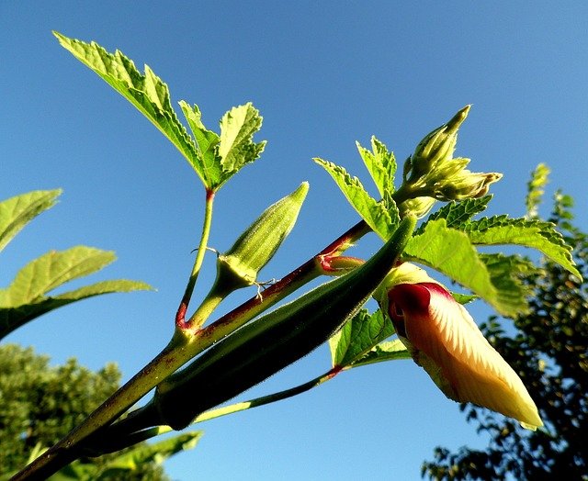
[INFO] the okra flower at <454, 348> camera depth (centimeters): 28.1
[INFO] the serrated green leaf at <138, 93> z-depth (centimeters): 32.8
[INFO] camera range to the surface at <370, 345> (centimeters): 41.5
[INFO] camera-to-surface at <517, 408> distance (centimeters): 28.7
